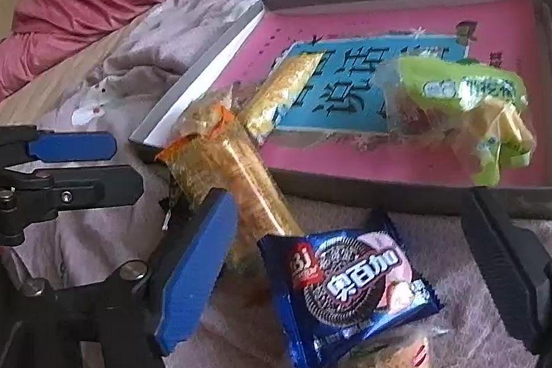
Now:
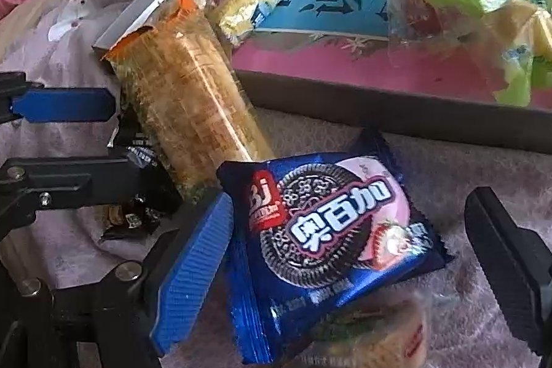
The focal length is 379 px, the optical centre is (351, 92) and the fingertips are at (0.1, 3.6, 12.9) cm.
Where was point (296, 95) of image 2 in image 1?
[317, 185]
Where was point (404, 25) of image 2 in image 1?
[401, 124]
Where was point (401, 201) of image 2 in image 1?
[406, 265]
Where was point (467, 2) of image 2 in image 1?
[449, 105]
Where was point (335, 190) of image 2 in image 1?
[357, 257]
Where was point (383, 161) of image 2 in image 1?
[391, 235]
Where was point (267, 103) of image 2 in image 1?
[294, 191]
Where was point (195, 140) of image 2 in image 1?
[241, 224]
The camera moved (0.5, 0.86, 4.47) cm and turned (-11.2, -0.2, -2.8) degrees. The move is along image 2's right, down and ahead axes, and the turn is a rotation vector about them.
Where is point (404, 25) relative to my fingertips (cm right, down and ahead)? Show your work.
Match in image 1: (401, 124)
Lens distortion: small
Corrected for the turn = (401, 124) rotated by (11.2, 0.2, 2.8) degrees = (403, 52)
Disparity in y = 52 - 25 = 27 px
Pixels from centre = 52 - 92 = -40 px
Depth = (focal length * move down - pixels from centre * move ahead) / disparity = (379 * 0.86 - (-40) * 4.47) / 27 = (325.94 - (-178.8)) / 27 = 504.74 / 27 = 18.7 cm
Right of the camera = (x - centre x) * depth / focal length = (404 - 351) * 18.7 / 379 = 2.6 cm
Down from the camera = (y - centre y) * depth / focal length = (25 - 92) * 18.7 / 379 = -3.3 cm
Offset = (right, down, depth) - fingertips = (2.6, -3.3, 18.7) - (0.1, 3.6, 12.9) = (2.5, -6.9, 5.8) cm
Would the fingertips close on that exact spot? no
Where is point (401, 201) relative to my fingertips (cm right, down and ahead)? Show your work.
Match in image 1: (406, 265)
Lens distortion: too large to triangulate
Estimated depth ≈ 11.8 cm
Right of the camera = (x - centre x) * depth / focal length = (401 - 351) * 11.8 / 379 = 1.6 cm
Down from the camera = (y - centre y) * depth / focal length = (201 - 92) * 11.8 / 379 = 3.4 cm
Offset = (right, down, depth) - fingertips = (1.6, 3.4, 11.8) - (0.1, 3.6, 12.9) = (1.5, -0.2, -1.1) cm
Would the fingertips close on that exact spot? yes
